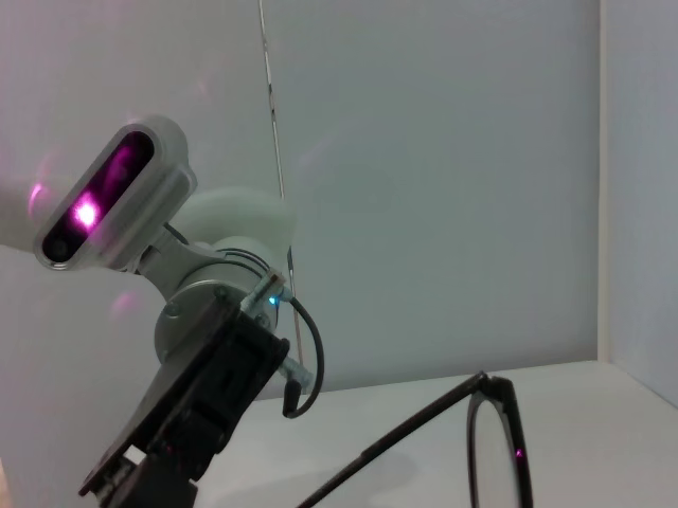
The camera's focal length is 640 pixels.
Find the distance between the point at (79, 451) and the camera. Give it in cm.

It's roughly 81.7 centimetres from the lens.

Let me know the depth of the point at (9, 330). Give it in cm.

It's roughly 76.3 centimetres from the lens.

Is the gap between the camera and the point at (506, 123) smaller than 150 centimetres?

yes

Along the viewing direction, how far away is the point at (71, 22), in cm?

Close to 68.2 centimetres.

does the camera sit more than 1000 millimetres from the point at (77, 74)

no

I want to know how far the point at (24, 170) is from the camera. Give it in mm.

716 millimetres.

